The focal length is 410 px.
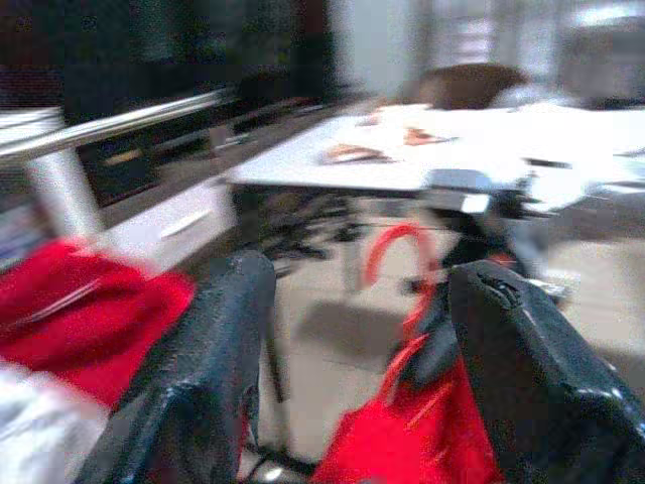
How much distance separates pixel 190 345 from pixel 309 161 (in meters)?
0.87

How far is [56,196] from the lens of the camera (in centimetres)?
95.3

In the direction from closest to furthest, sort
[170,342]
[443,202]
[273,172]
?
[170,342] → [443,202] → [273,172]

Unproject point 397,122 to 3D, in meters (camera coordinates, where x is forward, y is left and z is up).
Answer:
(1.012, -0.176, 0.296)

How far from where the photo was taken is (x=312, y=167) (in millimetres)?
884

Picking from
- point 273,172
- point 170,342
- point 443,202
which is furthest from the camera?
point 273,172

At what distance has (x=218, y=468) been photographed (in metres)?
0.07

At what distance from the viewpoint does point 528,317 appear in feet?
0.23

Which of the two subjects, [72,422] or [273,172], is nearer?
[72,422]

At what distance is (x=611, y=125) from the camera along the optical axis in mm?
857

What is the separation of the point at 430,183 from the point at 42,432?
0.36 meters

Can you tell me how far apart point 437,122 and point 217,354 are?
3.415ft

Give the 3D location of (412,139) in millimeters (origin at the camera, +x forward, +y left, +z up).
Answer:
(956, -202, 240)

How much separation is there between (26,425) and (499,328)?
0.38 metres

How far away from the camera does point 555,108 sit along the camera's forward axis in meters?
1.05

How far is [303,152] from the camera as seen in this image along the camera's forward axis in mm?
962

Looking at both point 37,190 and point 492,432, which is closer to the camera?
point 492,432

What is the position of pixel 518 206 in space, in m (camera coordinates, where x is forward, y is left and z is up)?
(0.269, -0.126, 0.024)

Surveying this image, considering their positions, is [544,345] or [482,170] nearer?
[544,345]

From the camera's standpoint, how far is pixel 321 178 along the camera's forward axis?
32.84 inches

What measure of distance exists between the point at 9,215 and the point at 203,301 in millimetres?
1071

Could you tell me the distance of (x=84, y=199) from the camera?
39.95 inches
